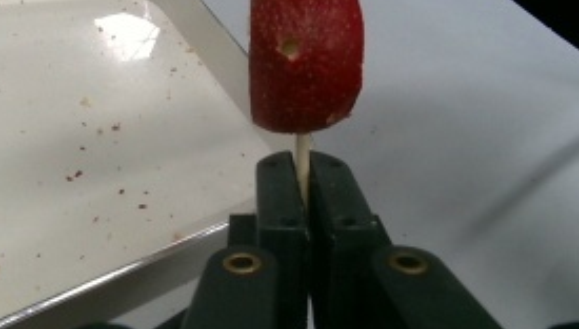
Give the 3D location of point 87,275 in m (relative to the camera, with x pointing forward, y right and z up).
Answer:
(0.128, -0.059, -0.032)

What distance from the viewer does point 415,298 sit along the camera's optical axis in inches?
2.48

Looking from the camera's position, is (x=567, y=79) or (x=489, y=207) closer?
(x=489, y=207)

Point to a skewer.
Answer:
(302, 159)

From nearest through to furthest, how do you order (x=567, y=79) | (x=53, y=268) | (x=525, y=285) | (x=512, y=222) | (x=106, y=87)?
1. (x=53, y=268)
2. (x=106, y=87)
3. (x=525, y=285)
4. (x=512, y=222)
5. (x=567, y=79)

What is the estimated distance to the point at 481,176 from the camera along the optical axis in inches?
9.19

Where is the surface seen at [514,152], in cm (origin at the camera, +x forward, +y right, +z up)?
(25.8, 12.2, 0.6)

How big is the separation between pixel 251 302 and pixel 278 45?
0.135ft

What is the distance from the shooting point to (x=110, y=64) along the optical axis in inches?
7.19

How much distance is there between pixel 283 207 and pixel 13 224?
9.3 cm

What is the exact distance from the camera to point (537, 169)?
0.838 ft

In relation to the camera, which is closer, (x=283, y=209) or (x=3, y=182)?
(x=283, y=209)

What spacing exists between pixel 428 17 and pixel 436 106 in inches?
3.95

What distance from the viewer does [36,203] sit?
13.5cm

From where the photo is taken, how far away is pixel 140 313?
130 mm

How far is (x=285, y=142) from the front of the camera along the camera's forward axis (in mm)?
185

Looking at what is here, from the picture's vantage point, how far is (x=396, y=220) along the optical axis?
193mm

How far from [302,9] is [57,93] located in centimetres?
12.4
